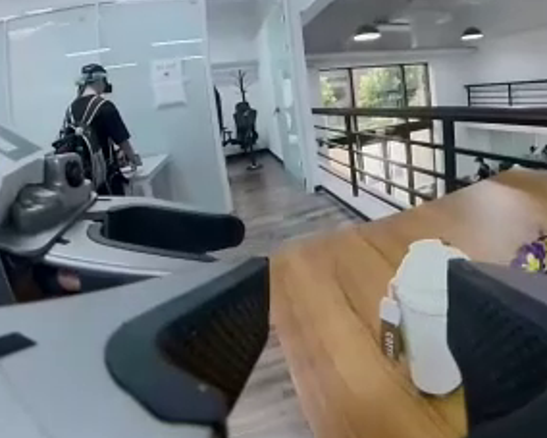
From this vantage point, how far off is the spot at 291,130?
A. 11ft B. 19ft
A
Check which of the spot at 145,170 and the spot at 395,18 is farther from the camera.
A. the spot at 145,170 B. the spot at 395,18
B
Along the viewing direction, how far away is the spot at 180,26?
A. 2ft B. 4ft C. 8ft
C
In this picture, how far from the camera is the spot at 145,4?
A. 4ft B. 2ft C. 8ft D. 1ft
C
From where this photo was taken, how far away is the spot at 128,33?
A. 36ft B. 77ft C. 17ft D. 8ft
D
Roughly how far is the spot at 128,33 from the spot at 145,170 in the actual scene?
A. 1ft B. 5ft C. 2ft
B
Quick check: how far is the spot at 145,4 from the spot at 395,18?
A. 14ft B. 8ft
A
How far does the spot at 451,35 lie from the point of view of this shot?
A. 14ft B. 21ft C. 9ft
A
